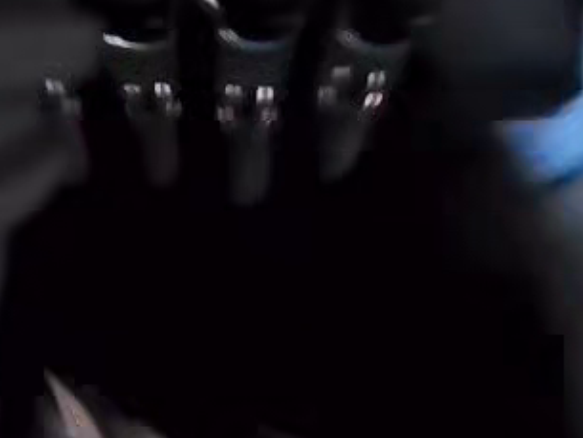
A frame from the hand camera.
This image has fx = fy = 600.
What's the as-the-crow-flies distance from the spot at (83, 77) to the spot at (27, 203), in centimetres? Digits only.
1.5
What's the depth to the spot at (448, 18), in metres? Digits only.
0.181
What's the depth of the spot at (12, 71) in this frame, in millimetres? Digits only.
56
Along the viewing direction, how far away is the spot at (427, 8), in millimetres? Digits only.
100
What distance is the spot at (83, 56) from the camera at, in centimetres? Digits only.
6.4
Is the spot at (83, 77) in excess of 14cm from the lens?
no
